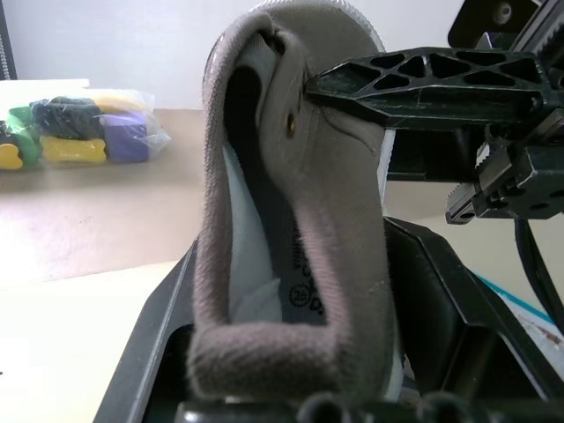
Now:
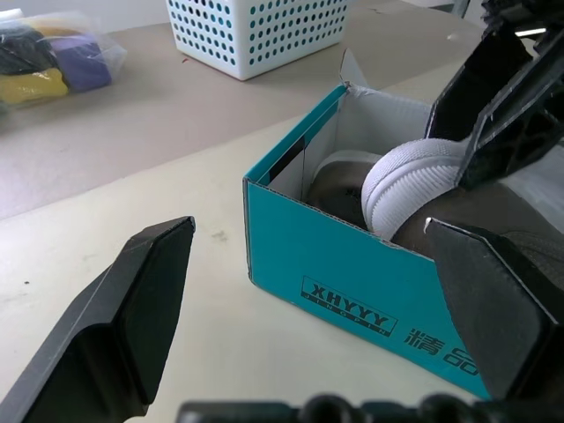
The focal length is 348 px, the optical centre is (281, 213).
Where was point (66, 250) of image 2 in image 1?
[54, 341]
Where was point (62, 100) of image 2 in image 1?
[97, 168]
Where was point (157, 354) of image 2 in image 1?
on the gripper
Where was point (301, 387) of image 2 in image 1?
out of view
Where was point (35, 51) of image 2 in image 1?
[89, 124]
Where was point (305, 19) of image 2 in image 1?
hidden
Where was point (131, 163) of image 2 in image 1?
[145, 252]
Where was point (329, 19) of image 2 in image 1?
hidden
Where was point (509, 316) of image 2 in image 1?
on the gripper
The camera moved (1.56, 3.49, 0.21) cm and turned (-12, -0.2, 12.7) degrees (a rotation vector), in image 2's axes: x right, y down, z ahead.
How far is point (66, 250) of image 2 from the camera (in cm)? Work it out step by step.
In image 1: (54, 341)
Lens distortion: small
Corrected for the turn = (54, 341) rotated by (12, 0.2, -12.7) degrees = (94, 306)
Shift in y = 306 − 250 = 56 px
Pixels from centre = 306 − 213 = 93 px
Depth = (focal length × move down − pixels from centre × move ahead) / shift = (348 × 3.49 − 93 × 0.21) / 56 = (1214.52 − 19.53) / 56 = 1194.99 / 56 = 21.3 cm
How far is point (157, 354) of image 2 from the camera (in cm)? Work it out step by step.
In image 1: it moves with the camera, so can't triangulate
Estimated depth ≈ 7.3 cm
